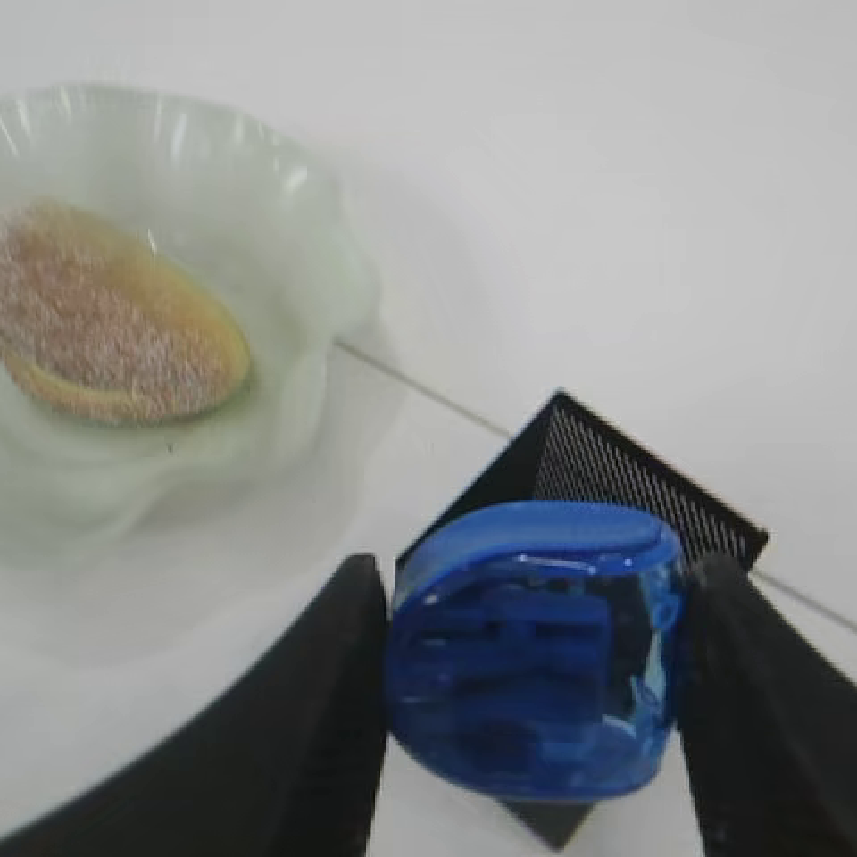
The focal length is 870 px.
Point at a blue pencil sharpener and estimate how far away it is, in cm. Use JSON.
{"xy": [532, 650], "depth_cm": 11.0}
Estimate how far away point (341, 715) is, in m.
0.09
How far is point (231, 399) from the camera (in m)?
0.37
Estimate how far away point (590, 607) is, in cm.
10.9
